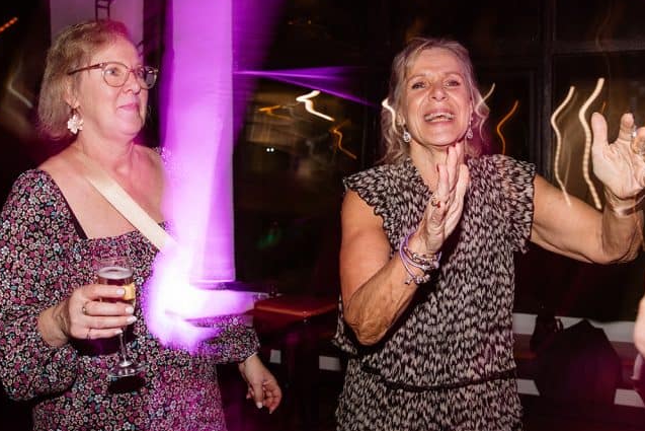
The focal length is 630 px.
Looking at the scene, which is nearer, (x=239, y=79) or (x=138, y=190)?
(x=138, y=190)

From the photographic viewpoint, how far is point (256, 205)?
520 centimetres

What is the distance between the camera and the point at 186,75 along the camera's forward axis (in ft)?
16.5

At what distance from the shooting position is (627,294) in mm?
4246

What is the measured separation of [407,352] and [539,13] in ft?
11.3

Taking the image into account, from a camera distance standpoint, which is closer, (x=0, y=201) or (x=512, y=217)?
(x=512, y=217)

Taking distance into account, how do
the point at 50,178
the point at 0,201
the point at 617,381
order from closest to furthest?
the point at 50,178 → the point at 617,381 → the point at 0,201

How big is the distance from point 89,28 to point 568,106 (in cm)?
362

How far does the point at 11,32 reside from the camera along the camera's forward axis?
501 cm

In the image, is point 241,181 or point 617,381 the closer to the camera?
point 617,381

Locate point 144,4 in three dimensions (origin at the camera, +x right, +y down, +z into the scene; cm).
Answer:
(-145, -171, 509)

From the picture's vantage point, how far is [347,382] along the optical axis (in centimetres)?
181

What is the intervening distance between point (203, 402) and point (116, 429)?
0.78ft

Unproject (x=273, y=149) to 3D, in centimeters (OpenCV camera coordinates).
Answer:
(-39, -53, 510)

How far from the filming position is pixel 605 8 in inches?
164

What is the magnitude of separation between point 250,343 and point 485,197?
0.83 m

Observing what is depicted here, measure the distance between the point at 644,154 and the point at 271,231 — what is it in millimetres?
3968

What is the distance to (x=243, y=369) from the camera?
2.01 meters

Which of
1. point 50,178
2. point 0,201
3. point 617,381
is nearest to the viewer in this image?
point 50,178

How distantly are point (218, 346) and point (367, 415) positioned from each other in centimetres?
48

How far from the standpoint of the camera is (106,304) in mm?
1341

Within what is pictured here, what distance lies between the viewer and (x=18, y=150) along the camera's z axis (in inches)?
193

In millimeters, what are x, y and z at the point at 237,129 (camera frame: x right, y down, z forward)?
(-696, -706, 5150)
